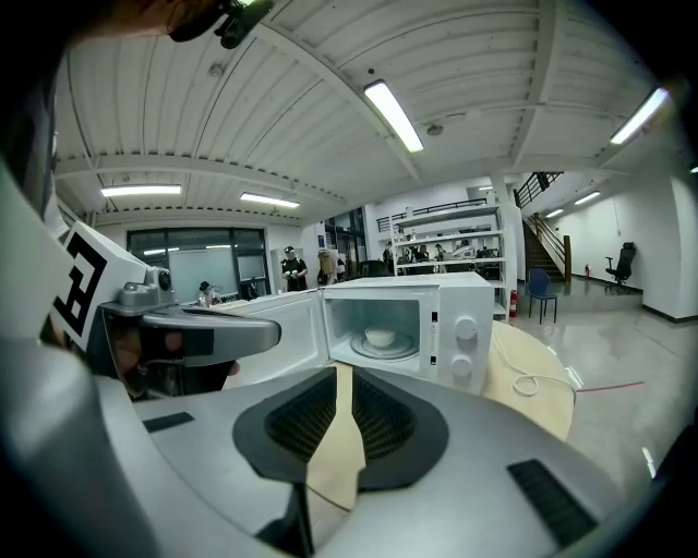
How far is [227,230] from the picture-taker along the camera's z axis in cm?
391.0

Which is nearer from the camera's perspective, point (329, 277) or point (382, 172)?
point (382, 172)

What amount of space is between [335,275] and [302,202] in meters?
2.71

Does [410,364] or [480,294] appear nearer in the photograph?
[480,294]

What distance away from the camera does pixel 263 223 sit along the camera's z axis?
4.33 m

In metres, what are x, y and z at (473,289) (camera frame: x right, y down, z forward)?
(0.219, 0.002, 0.238)

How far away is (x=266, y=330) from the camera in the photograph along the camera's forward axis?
124mm

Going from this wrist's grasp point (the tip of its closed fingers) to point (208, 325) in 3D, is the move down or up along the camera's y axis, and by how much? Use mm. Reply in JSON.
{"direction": "up", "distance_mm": 27}

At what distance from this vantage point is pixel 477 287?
234 millimetres

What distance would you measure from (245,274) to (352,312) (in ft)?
15.36

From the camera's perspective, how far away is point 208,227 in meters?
3.50

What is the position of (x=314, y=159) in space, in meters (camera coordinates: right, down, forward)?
(-0.502, -2.138, 2.312)

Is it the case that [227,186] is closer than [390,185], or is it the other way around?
[227,186]

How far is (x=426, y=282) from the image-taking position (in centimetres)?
32.9

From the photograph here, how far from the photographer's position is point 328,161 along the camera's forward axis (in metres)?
2.44

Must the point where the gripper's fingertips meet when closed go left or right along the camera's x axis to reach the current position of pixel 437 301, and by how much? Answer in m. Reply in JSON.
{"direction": "right", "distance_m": 0.194}

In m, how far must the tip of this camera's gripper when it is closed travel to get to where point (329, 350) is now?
0.45

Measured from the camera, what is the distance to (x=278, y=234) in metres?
4.79

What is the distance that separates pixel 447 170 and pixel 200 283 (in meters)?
6.22

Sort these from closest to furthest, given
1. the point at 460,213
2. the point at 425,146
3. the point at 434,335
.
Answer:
the point at 434,335 < the point at 425,146 < the point at 460,213

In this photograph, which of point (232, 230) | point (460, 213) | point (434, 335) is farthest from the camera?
point (232, 230)

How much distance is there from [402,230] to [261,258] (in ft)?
13.32

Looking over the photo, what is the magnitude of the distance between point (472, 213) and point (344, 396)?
134.73 inches

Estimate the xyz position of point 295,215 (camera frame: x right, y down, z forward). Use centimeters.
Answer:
(-158.9, -232.4, 488.3)

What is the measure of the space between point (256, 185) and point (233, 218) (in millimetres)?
1494

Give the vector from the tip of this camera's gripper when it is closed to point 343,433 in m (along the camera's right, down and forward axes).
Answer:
(0.003, 0.238, 0.161)

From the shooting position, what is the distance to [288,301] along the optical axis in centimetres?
43.0
